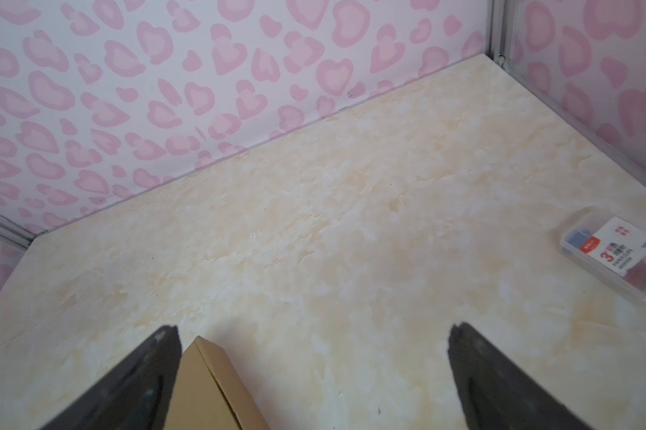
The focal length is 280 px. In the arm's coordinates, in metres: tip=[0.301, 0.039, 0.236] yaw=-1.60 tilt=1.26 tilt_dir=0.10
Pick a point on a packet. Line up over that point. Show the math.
Packet: at (612, 254)
Going straight down, the gripper lands at: (410, 417)
Error right in the image ≈ 0.198 m
Error up in the image ≈ 0.092 m
Image right, in the arm's axes = (cos(yaw), sin(yaw)) = (cos(-1.60), sin(-1.60)) = (-0.029, -1.000)
Image up, in the arm's axes = (-sin(yaw), cos(yaw)) = (1.000, -0.029)
Move = error right × image right + error up × image up = 0.198 × (-0.029, -1.000) + 0.092 × (1.000, -0.029) = (0.086, -0.201) m
New position = tip + move = (0.301, 0.039) + (0.086, -0.201) = (0.387, -0.162) m
Distance to move = √(0.086² + (-0.201)²) = 0.219 m
Already lined up (within 0.02 m)? 0.219 ≥ 0.02, so no
